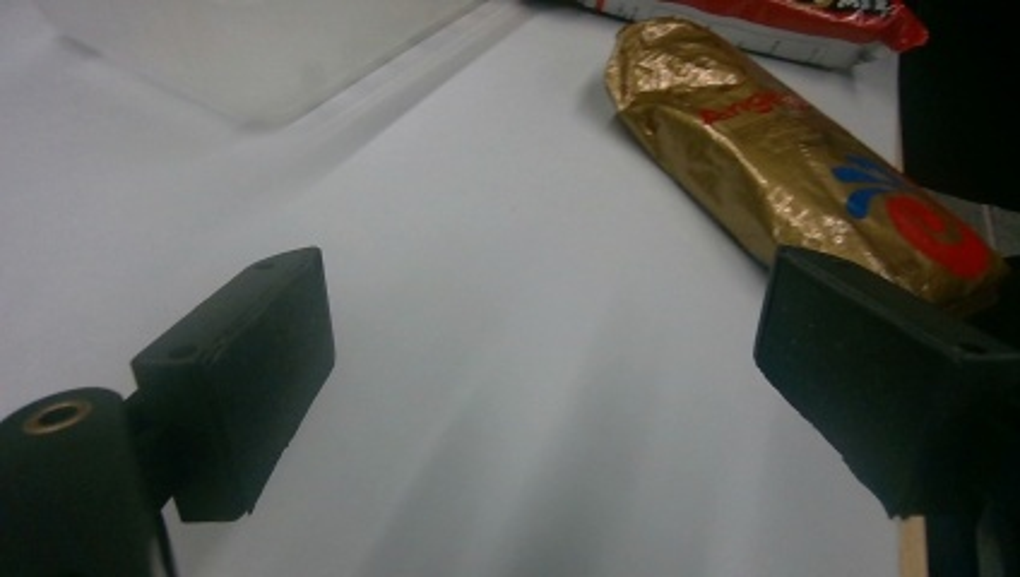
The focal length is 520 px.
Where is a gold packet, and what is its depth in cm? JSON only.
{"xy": [795, 155], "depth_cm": 19.4}
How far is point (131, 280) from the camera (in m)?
0.156
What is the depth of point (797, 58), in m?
0.307
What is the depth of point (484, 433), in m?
0.140
